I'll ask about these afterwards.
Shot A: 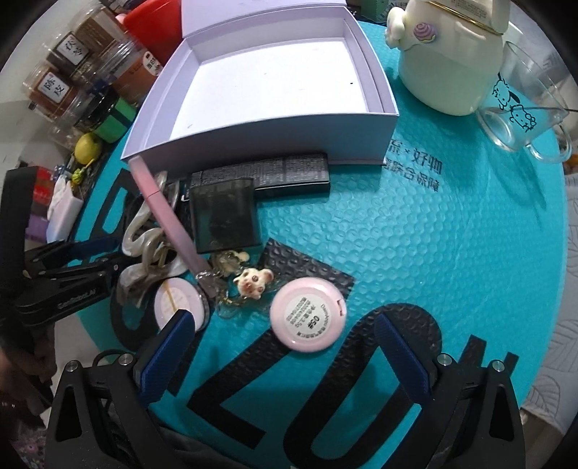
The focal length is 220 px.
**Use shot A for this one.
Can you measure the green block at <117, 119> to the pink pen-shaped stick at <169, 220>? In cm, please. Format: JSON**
{"estimate_cm": 24.3}

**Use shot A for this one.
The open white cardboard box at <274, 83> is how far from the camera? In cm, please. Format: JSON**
{"estimate_cm": 19.2}

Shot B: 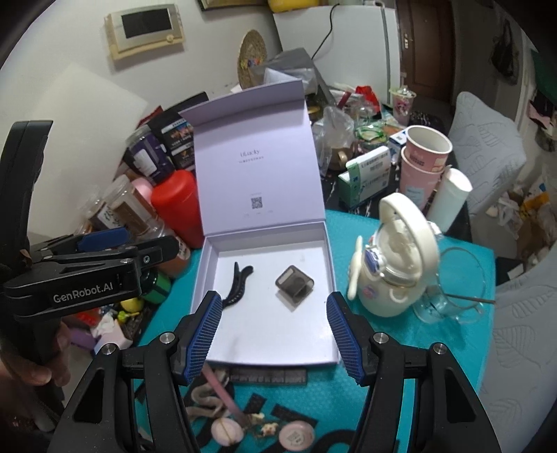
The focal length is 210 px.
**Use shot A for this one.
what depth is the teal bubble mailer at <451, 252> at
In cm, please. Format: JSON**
{"estimate_cm": 13.5}

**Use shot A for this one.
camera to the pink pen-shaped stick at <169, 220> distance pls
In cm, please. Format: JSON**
{"estimate_cm": 14.8}

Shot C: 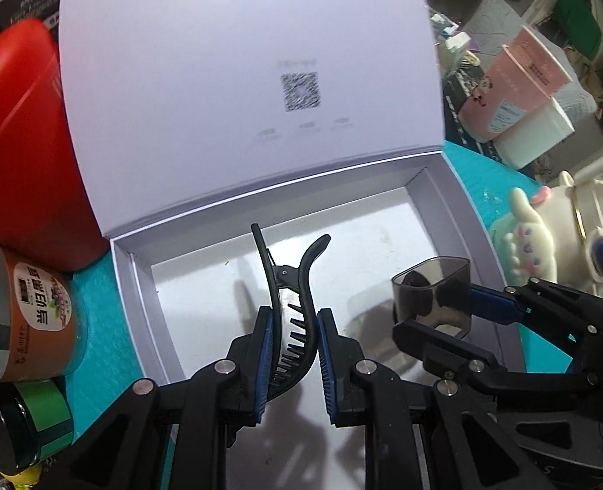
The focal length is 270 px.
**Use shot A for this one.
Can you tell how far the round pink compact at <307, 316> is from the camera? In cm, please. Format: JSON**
{"estimate_cm": 13.0}

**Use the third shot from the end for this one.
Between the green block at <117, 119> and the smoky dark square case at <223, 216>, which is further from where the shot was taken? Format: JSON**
{"estimate": "green block"}

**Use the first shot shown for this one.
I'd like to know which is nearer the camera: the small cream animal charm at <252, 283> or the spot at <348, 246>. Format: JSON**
{"estimate": "small cream animal charm at <252, 283>"}

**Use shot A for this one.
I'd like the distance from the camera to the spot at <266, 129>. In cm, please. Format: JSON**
{"estimate_cm": 12.9}

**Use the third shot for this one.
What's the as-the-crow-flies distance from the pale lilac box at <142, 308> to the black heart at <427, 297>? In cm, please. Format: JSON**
{"estimate_cm": 14.5}

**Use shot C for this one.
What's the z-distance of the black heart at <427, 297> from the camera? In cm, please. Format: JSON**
{"estimate_cm": 12.2}

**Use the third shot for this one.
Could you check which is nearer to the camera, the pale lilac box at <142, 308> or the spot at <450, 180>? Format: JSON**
{"estimate": "pale lilac box at <142, 308>"}

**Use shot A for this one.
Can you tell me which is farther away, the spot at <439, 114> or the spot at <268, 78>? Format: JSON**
{"estimate": "spot at <268, 78>"}

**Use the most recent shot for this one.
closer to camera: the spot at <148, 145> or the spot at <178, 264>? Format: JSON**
{"estimate": "spot at <148, 145>"}

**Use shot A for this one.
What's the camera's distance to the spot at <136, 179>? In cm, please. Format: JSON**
{"estimate_cm": 14.7}

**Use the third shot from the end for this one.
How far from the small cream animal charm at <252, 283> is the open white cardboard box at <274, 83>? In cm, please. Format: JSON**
{"estimate_cm": 20.6}

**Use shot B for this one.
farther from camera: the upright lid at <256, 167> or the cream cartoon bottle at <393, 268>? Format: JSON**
{"estimate": "upright lid"}

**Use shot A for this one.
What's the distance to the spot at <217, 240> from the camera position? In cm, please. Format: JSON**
{"estimate_cm": 13.4}

